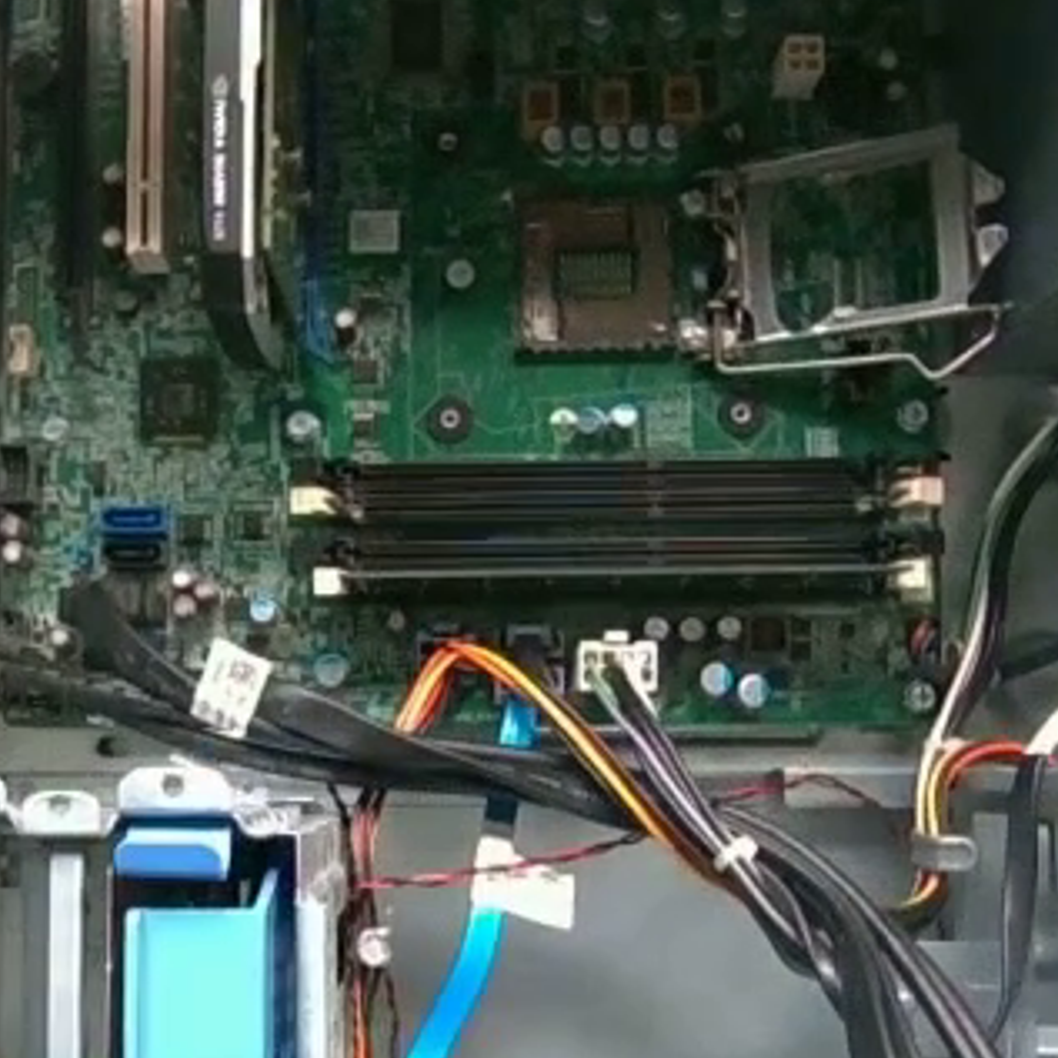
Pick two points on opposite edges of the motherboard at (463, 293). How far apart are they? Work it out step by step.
Actual size ≈ 25.0 cm
Opposite edges: (9, 279), (983, 310)
Apparent size = √((983 − 9)² + (310 − 279)²) = 974 px
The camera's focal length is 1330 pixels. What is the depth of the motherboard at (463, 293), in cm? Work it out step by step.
Distance from the camera = focal length × actual size / apparent size = 1330 × 25.0 / 974 = 34.1 cm
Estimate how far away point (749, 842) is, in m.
0.285
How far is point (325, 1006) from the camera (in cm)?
21.7
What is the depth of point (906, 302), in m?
0.337
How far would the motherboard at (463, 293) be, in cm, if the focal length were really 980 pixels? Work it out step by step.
Distance from the camera = focal length × actual size / apparent size = 980 × 25.0 / 974 = 25.2 cm
